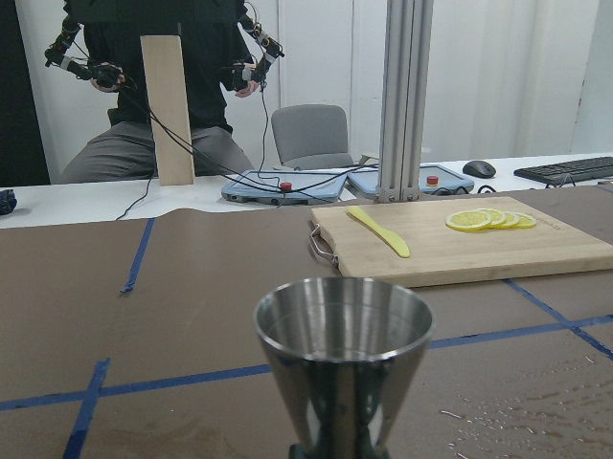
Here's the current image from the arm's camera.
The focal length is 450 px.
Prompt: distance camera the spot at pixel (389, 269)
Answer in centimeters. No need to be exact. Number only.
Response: 47

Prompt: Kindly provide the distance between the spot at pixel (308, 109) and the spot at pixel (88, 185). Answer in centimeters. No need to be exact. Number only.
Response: 117

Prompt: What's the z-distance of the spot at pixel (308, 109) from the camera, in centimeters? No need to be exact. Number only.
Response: 215

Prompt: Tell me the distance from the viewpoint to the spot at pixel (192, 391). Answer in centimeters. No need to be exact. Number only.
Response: 33

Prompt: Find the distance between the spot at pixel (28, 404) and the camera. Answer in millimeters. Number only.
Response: 315

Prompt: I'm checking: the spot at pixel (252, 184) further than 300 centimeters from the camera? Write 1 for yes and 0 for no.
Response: 0

